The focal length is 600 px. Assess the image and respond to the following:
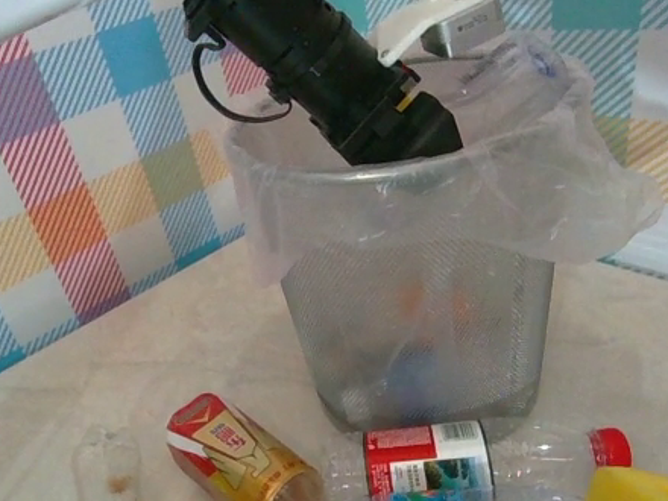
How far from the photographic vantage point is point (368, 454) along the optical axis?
44.6cm

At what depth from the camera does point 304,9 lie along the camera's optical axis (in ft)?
1.110

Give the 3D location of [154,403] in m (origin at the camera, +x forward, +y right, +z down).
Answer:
(0.624, -0.195, 0.165)

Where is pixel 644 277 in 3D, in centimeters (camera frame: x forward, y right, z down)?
(68.2, 33.7, 3.0)

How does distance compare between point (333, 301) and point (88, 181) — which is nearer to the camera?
point (333, 301)

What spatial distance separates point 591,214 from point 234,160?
236 millimetres

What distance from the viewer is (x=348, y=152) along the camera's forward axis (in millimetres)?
371

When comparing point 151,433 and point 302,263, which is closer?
point 302,263

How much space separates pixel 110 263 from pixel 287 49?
60.3 centimetres

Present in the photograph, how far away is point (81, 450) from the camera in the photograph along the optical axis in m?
0.538

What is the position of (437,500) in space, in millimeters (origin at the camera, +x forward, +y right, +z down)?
(399, 69, 167)

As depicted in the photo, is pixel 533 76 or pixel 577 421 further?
pixel 577 421

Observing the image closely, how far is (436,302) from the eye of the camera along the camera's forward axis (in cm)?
41.7

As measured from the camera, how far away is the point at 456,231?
0.380 m

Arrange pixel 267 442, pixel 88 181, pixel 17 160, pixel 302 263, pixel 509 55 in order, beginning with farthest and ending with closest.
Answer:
pixel 88 181
pixel 17 160
pixel 509 55
pixel 267 442
pixel 302 263

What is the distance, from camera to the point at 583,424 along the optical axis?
1.713 ft

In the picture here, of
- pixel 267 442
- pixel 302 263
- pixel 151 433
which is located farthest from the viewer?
pixel 151 433

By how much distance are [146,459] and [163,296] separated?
0.973 ft

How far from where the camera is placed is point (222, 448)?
468 mm

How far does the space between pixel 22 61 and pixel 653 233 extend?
0.756 m

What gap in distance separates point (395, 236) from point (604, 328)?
1.141ft

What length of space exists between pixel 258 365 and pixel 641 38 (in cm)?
50.2

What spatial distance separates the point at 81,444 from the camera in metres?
0.538
